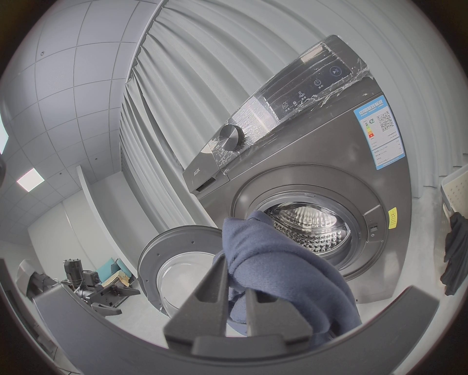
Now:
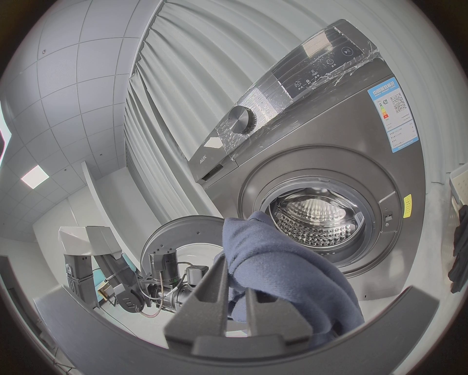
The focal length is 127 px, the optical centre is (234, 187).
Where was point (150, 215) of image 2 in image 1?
[146, 221]
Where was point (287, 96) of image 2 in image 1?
[275, 117]
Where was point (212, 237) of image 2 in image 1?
[206, 246]
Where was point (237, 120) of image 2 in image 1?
[228, 138]
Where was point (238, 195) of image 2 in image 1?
[230, 205]
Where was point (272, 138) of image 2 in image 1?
[261, 156]
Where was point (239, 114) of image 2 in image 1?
[229, 133]
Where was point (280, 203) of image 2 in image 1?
[272, 211]
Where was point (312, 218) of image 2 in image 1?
[304, 225]
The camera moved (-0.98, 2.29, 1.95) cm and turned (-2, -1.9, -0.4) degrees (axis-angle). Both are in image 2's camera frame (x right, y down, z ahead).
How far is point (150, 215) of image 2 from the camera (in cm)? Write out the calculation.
Match in image 1: (146, 221)
Lens distortion: too large to triangulate
Depth: about 350.6 cm
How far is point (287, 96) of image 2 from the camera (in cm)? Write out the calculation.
Match in image 1: (275, 117)
Lens distortion: too large to triangulate
Depth: about 17.9 cm
